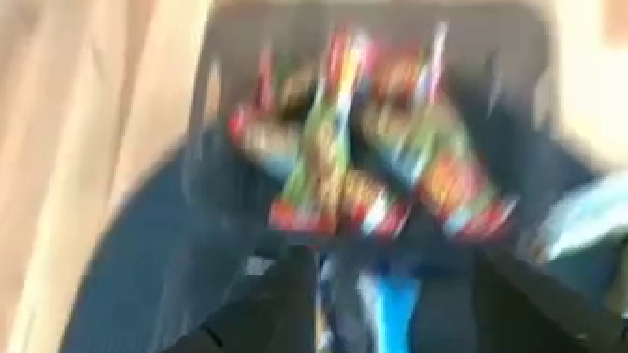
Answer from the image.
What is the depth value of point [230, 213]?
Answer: 14.9 inches
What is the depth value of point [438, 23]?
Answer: 14.2 inches
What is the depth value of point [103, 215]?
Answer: 16.6 inches
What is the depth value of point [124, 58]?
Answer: 17.9 inches
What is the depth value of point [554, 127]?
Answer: 15.3 inches
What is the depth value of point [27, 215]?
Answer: 16.9 inches
